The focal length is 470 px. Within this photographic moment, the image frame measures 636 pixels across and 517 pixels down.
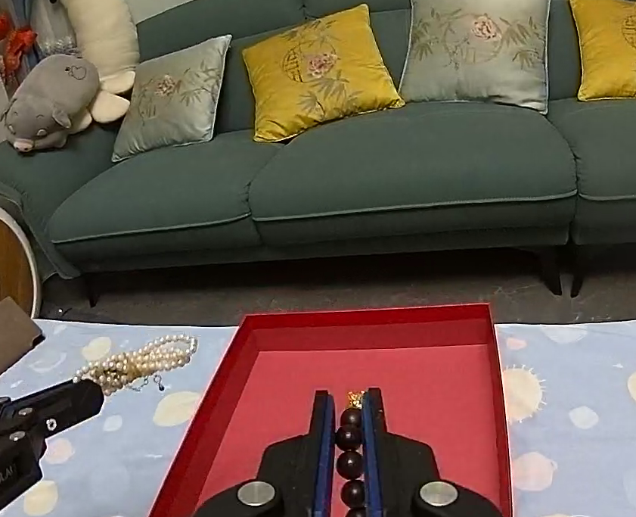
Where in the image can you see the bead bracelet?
[351,472]

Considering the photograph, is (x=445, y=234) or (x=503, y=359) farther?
(x=445, y=234)

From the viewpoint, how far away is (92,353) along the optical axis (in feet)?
1.787

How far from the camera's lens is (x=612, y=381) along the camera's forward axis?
33.4 cm

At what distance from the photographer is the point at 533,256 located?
1172 millimetres

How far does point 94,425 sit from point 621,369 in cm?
52.3

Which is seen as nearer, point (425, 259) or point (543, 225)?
point (543, 225)

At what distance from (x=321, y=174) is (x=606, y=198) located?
597 millimetres

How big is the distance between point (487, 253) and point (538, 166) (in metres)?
0.431

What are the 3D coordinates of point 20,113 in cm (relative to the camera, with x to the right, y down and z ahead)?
(-91.6, -45.0, 116.9)

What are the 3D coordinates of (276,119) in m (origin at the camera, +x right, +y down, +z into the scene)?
(-0.119, -0.388, 1.266)

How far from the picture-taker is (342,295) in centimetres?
122.4

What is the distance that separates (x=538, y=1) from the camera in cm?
106.6

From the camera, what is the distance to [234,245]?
1097mm

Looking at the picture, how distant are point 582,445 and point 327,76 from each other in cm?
115.4

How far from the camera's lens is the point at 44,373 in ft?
1.738

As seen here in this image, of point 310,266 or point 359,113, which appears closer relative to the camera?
point 359,113

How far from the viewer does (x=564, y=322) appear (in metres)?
0.934
